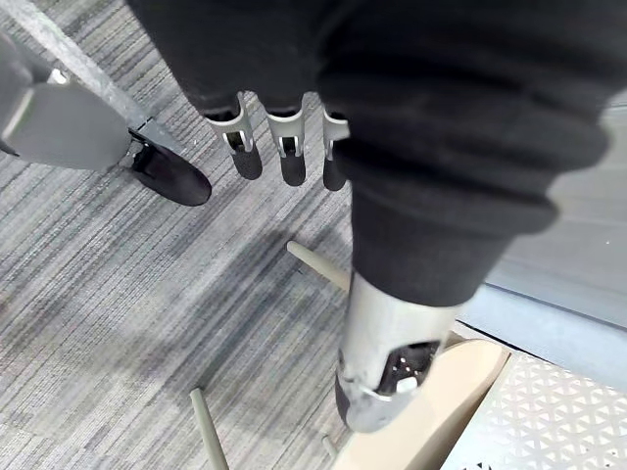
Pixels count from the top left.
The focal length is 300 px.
Given 200 millimeters, is pixel x=422, y=443 nearer the camera than that? Reply YES or NO. NO
Report the depth value at pixel x=152, y=212. A rough figure will do. 486 millimeters
How far from the camera would you say pixel x=318, y=365 is? A rough figure will do. 711 millimeters
Say which is more distant from the camera: pixel x=275, y=185 or pixel x=30, y=94. pixel x=275, y=185
Find the depth of pixel x=61, y=380. A rough figure will do. 476 millimeters
Q: distance between pixel x=318, y=365 and pixel x=275, y=185? A rough figure will do. 436 millimeters
What's the depth to pixel x=105, y=94? A rough figure will do. 428 millimeters
